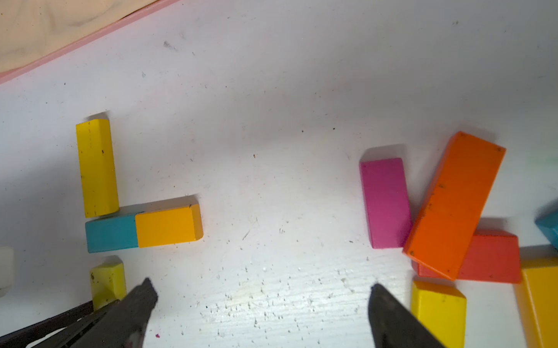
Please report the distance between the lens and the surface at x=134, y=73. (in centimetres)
~24.4 centimetres
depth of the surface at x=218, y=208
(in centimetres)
~23.5 centimetres
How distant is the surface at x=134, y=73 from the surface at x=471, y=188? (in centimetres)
~29.8 centimetres
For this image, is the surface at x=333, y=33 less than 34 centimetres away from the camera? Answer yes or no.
yes
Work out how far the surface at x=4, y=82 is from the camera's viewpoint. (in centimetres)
~27.3 centimetres
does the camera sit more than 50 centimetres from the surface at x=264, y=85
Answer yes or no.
no
